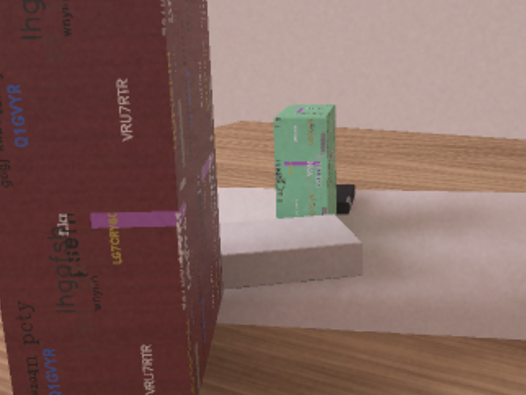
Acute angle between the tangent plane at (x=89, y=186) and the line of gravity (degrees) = 0
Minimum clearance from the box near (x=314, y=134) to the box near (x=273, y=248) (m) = 0.005
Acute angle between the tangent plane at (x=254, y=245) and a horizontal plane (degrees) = 2
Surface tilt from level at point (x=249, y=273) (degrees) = 90
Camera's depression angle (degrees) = 15
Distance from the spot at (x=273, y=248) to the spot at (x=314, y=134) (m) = 0.107
